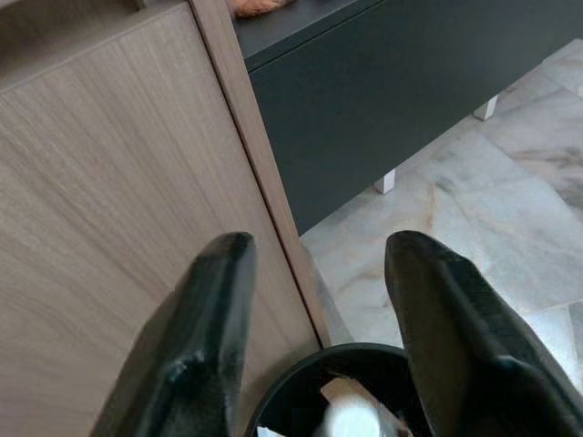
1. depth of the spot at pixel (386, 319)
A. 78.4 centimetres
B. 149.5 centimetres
A
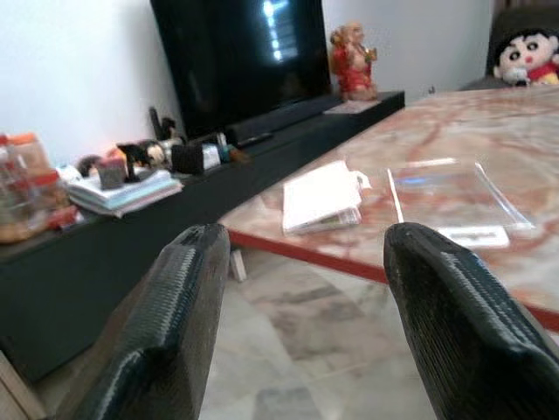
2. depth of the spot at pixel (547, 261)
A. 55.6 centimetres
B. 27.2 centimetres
B
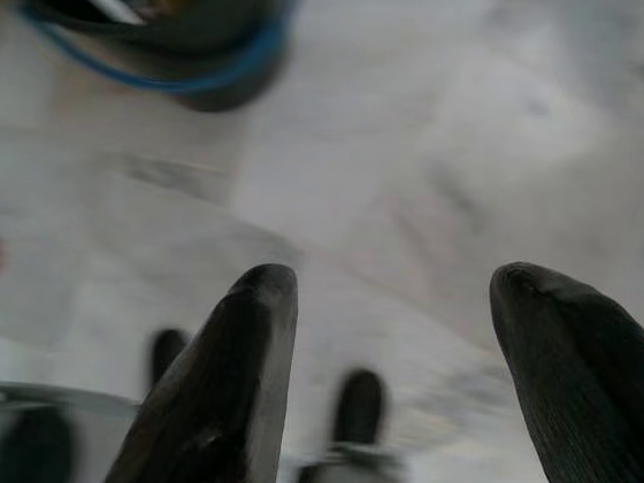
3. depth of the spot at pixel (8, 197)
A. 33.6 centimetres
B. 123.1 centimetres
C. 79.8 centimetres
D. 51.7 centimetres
C
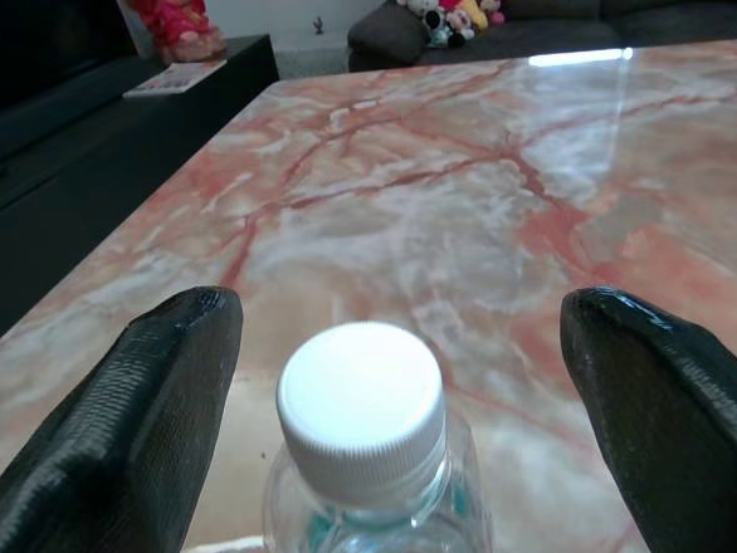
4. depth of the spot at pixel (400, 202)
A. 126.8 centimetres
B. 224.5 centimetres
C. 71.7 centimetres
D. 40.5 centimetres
D
